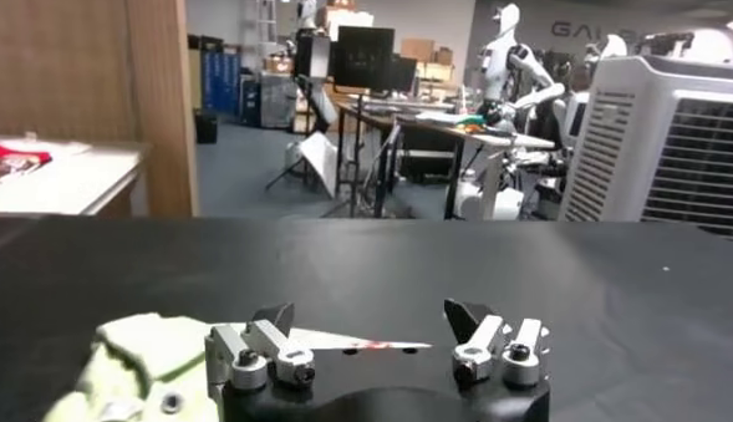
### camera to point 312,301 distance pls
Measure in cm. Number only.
44.6

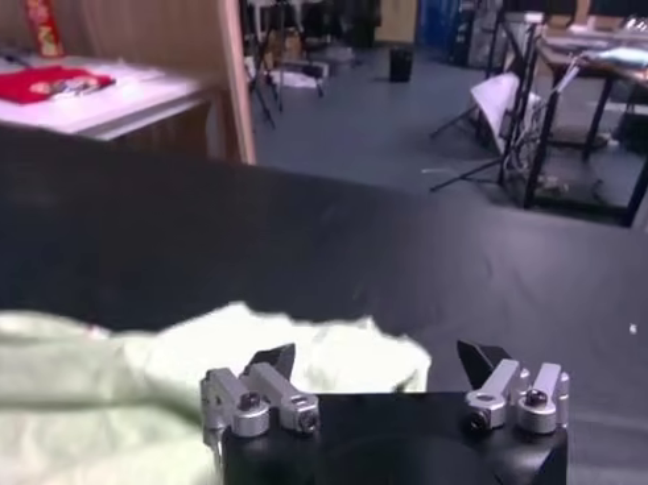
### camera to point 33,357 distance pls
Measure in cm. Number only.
28.1

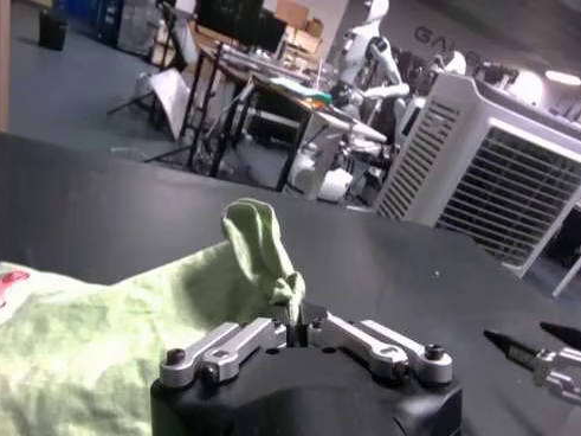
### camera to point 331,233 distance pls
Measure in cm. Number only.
64.8

